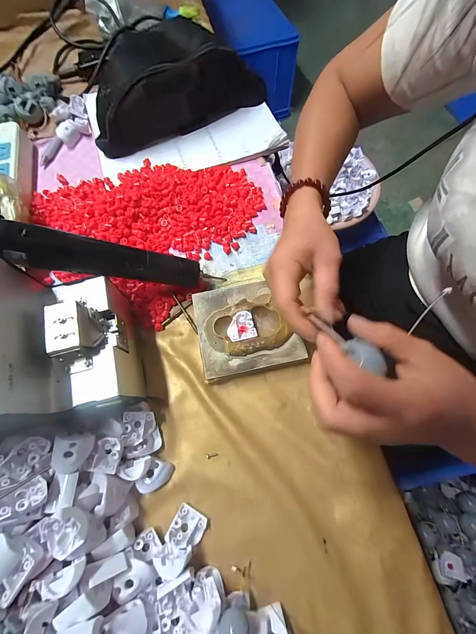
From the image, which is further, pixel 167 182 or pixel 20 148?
pixel 20 148

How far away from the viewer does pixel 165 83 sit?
393 mm

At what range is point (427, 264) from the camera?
0.300 metres

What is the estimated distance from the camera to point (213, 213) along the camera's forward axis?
374 millimetres

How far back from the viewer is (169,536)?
0.244 metres

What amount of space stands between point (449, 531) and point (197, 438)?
0.506 metres

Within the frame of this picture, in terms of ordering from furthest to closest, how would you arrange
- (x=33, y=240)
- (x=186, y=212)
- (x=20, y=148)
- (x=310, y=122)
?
(x=20, y=148), (x=186, y=212), (x=310, y=122), (x=33, y=240)

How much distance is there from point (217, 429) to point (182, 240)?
252mm

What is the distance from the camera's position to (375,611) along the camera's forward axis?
23.4 centimetres

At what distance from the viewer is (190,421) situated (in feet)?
0.968

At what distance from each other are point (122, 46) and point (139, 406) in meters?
0.538

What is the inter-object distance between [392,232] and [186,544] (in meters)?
1.614

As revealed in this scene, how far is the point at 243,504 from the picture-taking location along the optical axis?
10.62 inches

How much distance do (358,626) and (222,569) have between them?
127 mm

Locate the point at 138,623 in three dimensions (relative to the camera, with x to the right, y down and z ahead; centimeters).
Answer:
(-8.1, 25.0, 21.4)

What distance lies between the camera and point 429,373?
0.167 metres

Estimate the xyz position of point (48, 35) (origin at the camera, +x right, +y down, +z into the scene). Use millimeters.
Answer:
(-413, -612, 573)

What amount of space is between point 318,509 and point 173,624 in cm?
15.9

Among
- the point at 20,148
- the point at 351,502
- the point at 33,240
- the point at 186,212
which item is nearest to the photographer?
the point at 33,240

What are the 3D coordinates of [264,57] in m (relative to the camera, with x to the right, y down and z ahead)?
(0.135, -1.306, 1.322)

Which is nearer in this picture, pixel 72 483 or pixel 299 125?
pixel 72 483

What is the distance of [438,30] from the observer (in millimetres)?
201
